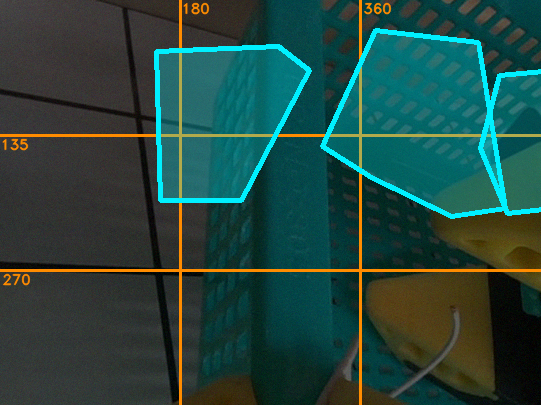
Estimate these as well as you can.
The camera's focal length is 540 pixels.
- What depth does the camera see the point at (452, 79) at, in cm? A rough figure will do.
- 25cm
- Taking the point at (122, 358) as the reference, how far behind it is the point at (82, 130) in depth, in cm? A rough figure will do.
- 6cm
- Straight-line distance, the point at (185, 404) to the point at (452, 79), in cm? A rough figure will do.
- 22cm
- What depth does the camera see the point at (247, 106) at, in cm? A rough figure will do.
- 17cm
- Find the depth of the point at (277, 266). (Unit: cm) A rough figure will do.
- 9cm
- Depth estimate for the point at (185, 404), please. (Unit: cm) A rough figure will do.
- 8cm
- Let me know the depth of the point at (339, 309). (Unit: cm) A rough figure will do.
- 23cm
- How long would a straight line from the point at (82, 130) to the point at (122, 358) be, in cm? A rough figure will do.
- 12cm
